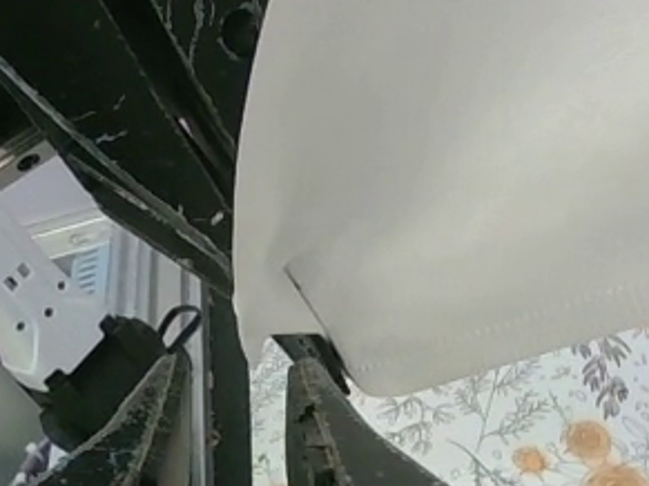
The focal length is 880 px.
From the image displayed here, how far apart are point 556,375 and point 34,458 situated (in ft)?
1.303

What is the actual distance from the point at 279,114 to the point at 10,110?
79 mm

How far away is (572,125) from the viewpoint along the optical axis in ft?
0.494

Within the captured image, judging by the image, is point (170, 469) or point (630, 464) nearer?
point (170, 469)

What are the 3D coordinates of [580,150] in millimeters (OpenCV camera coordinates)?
(43, -15, 151)

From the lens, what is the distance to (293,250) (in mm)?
165

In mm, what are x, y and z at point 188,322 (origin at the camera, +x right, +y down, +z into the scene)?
(-115, 67, 730)

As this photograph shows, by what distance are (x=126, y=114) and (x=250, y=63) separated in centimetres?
2.4

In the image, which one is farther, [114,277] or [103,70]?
[114,277]

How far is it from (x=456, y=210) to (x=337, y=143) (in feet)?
0.082

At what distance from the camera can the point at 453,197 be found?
0.519 feet

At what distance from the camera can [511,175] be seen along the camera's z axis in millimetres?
155

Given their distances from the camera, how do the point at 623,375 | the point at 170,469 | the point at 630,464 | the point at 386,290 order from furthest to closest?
the point at 623,375 → the point at 630,464 → the point at 386,290 → the point at 170,469

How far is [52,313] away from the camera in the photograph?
0.510 meters

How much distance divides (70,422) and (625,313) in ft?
1.429

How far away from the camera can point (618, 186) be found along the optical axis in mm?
153

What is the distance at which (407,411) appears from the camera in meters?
0.621

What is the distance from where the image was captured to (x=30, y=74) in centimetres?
14.1

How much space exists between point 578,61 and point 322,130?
0.141 feet

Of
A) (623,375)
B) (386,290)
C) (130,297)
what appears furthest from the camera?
(130,297)

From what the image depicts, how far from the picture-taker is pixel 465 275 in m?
0.164

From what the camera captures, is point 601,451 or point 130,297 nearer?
point 601,451

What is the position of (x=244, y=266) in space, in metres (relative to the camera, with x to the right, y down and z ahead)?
(-0.015, 0.005, 0.165)
